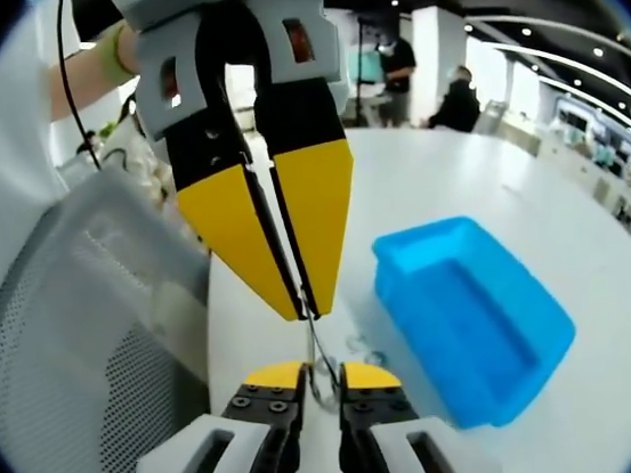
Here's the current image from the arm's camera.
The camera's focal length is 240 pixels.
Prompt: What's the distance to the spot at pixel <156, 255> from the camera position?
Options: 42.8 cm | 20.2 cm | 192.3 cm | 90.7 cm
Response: 20.2 cm

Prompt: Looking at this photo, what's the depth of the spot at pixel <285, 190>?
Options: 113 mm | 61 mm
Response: 61 mm

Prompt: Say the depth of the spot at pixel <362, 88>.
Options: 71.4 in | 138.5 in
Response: 71.4 in

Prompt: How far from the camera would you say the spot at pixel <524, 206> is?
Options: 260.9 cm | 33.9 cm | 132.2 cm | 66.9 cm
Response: 33.9 cm

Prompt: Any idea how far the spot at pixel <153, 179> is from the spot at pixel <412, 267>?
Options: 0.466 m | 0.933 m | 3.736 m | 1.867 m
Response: 0.933 m

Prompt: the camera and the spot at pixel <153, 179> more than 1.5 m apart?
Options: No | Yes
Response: No

